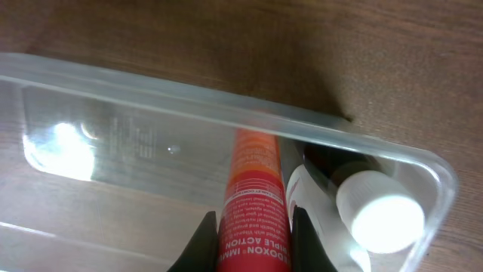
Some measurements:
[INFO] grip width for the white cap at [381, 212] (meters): 0.028
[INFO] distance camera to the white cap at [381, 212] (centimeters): 9.6
